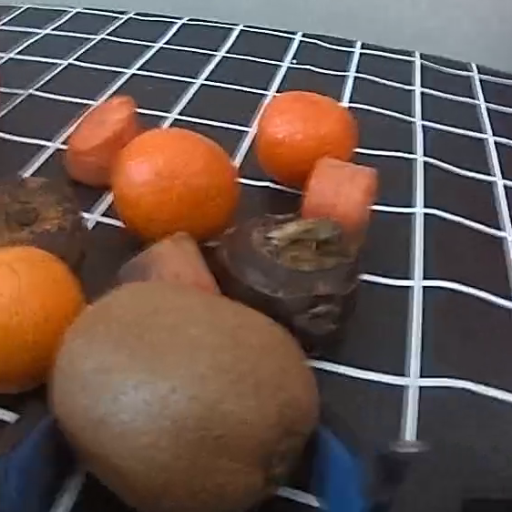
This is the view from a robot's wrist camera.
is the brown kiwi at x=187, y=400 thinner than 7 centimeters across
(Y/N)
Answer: Y
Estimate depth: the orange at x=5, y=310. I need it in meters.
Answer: 0.159 meters
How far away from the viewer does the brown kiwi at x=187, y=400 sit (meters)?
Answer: 0.125 meters
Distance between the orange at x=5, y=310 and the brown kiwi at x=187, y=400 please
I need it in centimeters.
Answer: 5.7 centimeters
